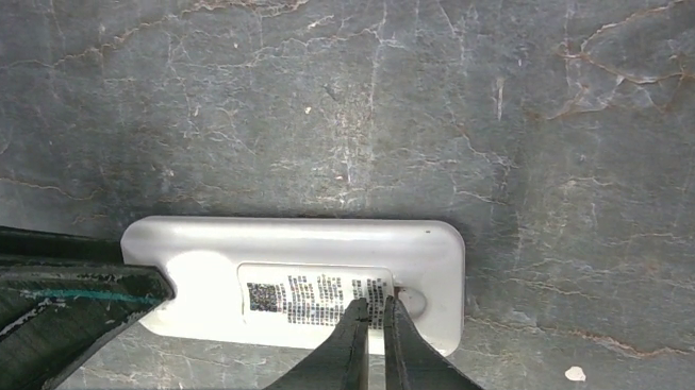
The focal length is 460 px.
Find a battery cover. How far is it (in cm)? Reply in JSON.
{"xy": [378, 274], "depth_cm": 15.2}
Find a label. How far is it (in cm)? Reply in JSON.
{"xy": [314, 298], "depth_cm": 16.0}
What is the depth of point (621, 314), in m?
0.158
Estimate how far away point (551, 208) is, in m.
0.153
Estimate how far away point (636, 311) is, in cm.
15.7
